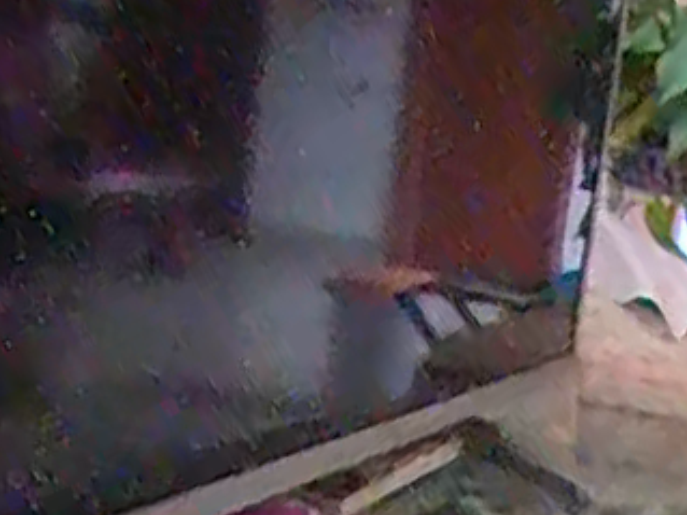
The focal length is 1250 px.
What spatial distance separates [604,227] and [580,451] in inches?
8.89

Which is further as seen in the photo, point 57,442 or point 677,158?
point 677,158

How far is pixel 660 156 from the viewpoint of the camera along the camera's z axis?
1515mm

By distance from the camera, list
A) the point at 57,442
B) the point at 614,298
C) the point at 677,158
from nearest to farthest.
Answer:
the point at 57,442 → the point at 614,298 → the point at 677,158

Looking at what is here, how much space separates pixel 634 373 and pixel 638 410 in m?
0.035

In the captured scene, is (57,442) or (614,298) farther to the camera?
(614,298)

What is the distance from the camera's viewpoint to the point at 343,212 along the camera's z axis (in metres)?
1.320

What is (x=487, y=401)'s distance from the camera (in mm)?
1026

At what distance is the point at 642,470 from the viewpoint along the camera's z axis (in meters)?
1.162

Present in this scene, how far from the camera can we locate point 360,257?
1.450m

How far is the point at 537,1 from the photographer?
4.474 feet

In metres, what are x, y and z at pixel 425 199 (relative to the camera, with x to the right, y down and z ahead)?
(0.092, -0.065, 1.395)

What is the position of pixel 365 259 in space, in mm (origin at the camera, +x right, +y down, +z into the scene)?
(26, 3, 1476)

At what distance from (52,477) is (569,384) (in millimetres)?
677

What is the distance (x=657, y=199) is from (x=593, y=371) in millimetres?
478

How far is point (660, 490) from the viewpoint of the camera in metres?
1.181

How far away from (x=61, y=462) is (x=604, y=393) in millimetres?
718

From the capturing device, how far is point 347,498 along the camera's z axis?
811 millimetres

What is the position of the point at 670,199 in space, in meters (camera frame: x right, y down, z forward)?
(0.408, -0.072, 1.535)

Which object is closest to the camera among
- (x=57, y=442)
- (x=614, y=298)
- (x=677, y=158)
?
(x=57, y=442)

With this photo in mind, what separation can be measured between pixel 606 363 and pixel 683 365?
4.38 inches

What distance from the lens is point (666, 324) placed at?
3.926 feet
